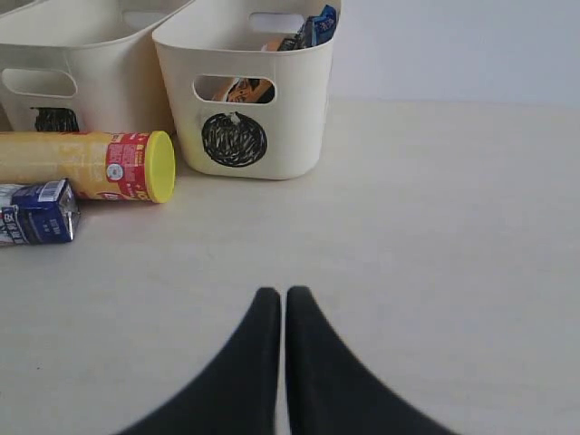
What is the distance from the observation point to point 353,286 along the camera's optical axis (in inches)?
14.12

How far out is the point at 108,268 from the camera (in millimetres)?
381

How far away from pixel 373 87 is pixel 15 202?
479mm

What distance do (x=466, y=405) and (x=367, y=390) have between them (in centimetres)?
24.9

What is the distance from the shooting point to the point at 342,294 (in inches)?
13.88

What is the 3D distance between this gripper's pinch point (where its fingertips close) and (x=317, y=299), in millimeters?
235

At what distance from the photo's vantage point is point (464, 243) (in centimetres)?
40.0

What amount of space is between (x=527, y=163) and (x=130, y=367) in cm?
45.6

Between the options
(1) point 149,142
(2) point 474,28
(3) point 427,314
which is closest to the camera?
(3) point 427,314

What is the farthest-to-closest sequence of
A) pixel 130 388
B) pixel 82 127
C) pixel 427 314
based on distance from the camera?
pixel 82 127, pixel 427 314, pixel 130 388

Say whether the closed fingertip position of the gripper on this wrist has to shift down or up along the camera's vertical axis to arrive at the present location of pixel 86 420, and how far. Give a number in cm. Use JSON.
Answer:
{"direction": "down", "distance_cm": 10.4}

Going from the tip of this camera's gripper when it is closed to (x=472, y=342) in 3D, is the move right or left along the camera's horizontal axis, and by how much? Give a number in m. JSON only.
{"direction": "right", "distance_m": 0.130}

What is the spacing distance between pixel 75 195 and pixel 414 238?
32.4cm

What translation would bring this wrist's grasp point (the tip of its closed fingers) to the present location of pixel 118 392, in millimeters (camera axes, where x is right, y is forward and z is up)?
(-108, 169, -93)

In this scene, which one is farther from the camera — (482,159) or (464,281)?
(482,159)

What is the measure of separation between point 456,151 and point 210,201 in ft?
0.97

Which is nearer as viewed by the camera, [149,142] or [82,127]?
[149,142]

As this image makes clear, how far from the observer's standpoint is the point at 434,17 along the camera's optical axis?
1.934 ft

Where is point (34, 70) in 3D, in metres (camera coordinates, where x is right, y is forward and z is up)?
(-0.242, 0.431, 0.123)

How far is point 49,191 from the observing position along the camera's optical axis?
1.281ft

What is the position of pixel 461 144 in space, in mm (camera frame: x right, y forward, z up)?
(212, 548, 66)

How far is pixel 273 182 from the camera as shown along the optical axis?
1.591 ft

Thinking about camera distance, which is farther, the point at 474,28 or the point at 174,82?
the point at 474,28

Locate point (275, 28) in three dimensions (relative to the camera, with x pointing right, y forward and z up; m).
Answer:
(-0.017, 0.624, 0.236)

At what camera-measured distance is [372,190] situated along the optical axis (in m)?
0.47

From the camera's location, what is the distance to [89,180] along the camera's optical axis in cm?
42.1

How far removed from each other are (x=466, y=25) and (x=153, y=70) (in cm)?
40.3
